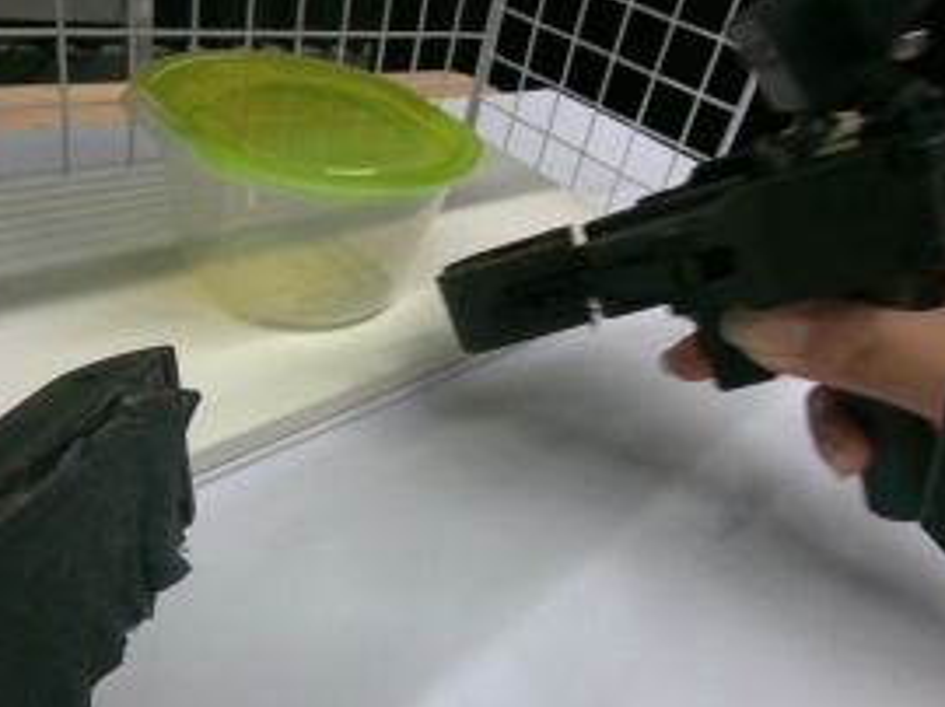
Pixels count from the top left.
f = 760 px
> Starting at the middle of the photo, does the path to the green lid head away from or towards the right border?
away from
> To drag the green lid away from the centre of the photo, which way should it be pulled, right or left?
left
